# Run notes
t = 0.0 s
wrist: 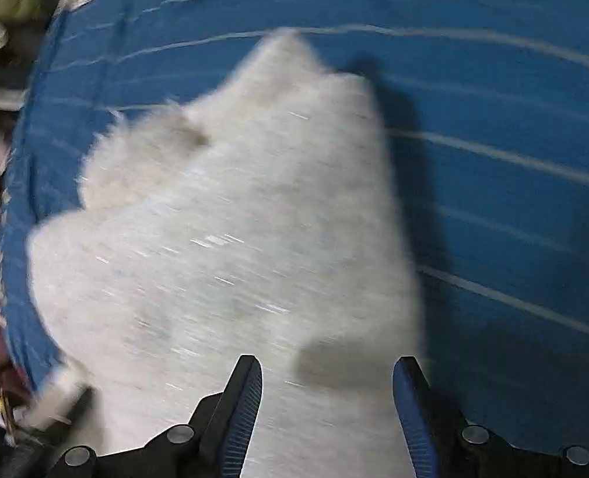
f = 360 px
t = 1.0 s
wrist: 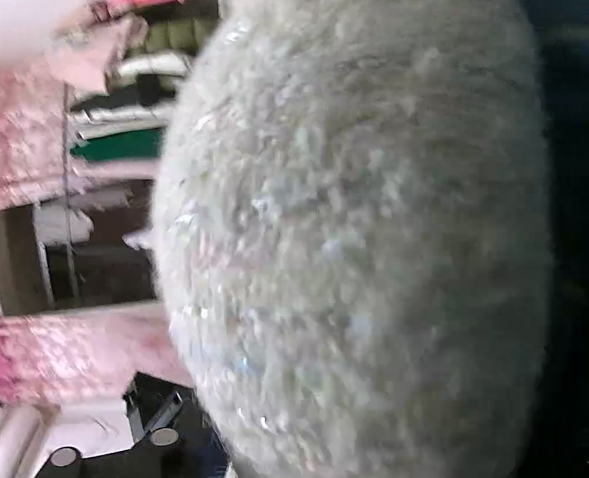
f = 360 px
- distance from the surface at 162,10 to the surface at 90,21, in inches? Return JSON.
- {"answer_in": 18.5}
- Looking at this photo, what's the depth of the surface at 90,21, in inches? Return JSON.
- {"answer_in": 66.0}
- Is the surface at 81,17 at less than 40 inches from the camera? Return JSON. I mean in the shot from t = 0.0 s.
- {"answer": true}
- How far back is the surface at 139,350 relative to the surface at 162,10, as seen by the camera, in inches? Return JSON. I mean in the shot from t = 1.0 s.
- {"answer_in": 29.8}
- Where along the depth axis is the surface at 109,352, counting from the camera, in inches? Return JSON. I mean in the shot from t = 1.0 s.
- {"answer_in": 102.6}
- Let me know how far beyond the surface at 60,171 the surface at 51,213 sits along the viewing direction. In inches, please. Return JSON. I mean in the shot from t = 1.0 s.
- {"answer_in": 33.3}
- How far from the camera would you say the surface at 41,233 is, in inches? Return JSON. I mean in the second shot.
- {"answer_in": 133.6}
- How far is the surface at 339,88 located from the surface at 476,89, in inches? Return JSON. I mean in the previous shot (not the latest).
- {"answer_in": 3.4}
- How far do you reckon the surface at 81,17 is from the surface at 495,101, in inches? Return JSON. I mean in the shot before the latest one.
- {"answer_in": 32.9}
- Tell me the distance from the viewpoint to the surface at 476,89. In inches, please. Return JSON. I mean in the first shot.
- {"answer_in": 7.4}
